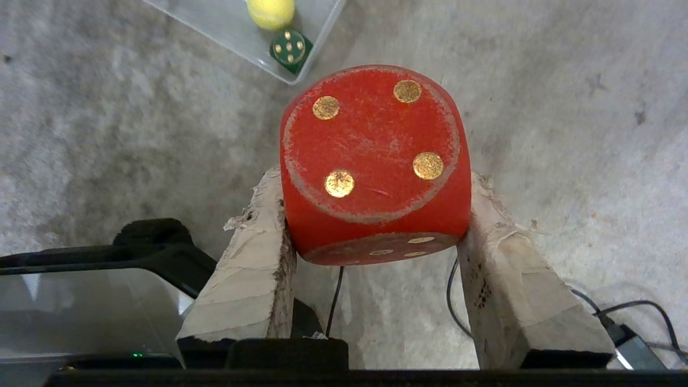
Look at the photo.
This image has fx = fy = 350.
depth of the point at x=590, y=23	489 millimeters
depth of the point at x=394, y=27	506 millimeters
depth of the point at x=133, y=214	582 millimeters
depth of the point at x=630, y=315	566 millimeters
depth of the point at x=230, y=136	549 millimeters
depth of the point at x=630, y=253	550 millimeters
